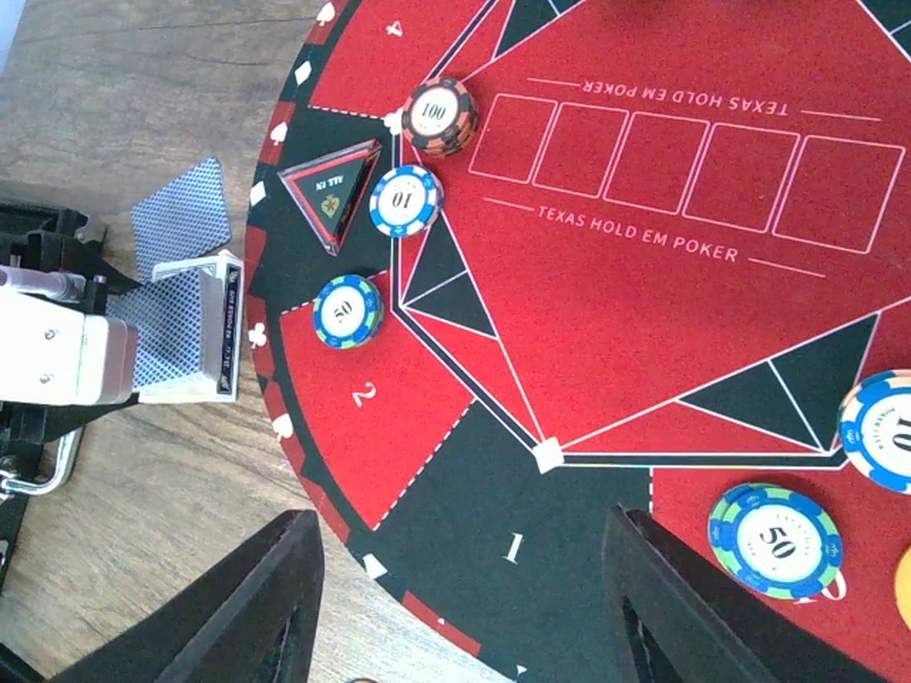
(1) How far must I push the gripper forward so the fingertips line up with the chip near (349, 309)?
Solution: 20.4 cm
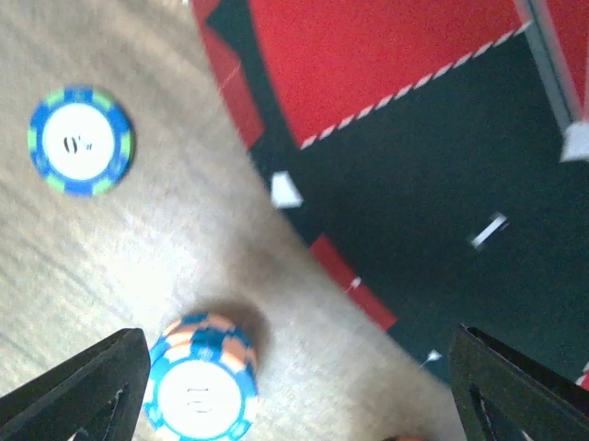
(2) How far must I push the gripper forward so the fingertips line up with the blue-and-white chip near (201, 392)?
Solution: 1.3 cm
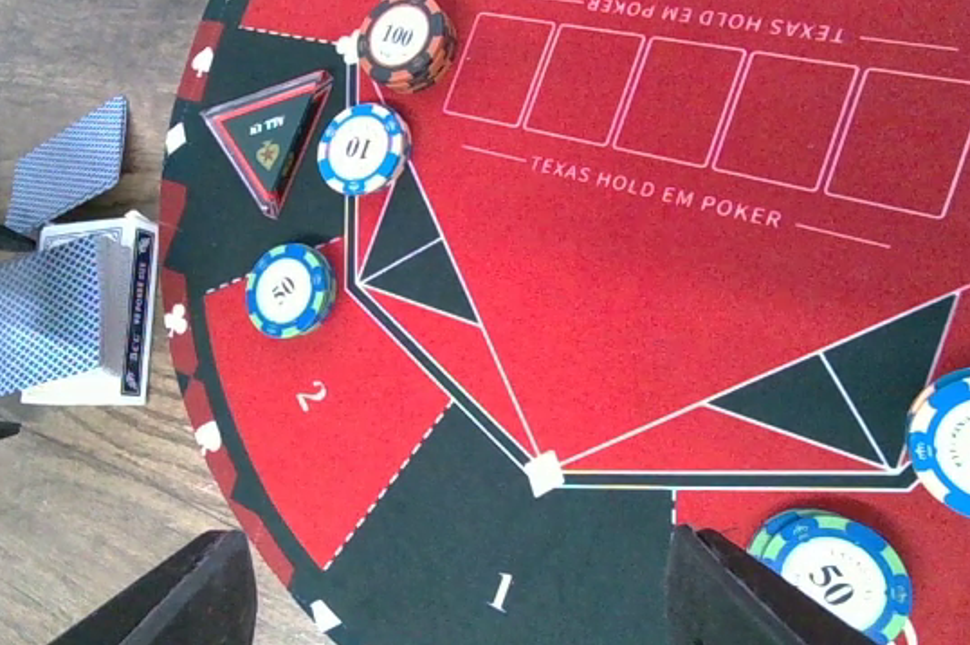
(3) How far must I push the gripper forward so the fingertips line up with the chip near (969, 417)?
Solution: 9.2 cm
